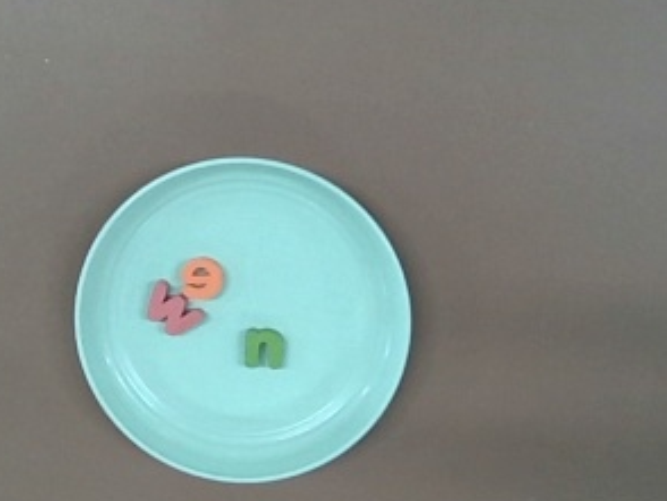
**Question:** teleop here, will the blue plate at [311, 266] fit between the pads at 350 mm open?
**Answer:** yes

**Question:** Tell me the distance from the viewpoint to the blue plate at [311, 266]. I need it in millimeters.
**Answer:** 526 mm

